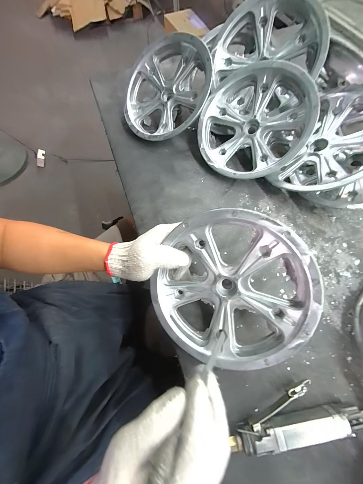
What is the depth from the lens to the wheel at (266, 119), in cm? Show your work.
Edges: (199, 119), (318, 119)
Physical size across the view ≈ 23.6 cm
Size in the image = 318 - 199 = 119 px
Focal length ≈ 180 px
Depth = focal length · physical size / size in the image = 180 · 23.6 / 119 = 35.7 cm
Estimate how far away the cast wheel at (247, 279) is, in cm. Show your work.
Edges: (150, 288), (323, 288)
Physical size across the view ≈ 24.3 cm
Size in the image = 323 - 150 = 173 px
Depth = focal length · physical size / size in the image = 180 · 24.3 / 173 = 25.3 cm
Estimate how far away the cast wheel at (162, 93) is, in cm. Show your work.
Edges: (167, 34), (167, 139)
Physical size across the view ≈ 22.9 cm
Size in the image = 139 - 34 = 105 px
Depth = focal length · physical size / size in the image = 180 · 22.9 / 105 = 39.3 cm
